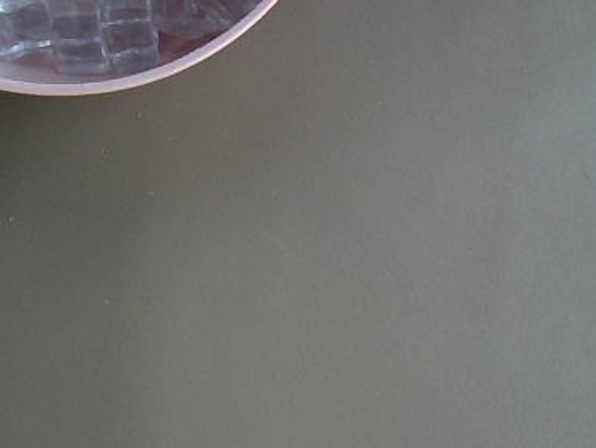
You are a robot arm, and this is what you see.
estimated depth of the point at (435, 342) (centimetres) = 35.4
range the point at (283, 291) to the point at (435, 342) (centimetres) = 7.6
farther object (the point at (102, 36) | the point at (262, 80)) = point at (262, 80)
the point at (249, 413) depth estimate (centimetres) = 35.0
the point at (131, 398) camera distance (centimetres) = 34.6
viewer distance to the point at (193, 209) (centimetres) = 34.5
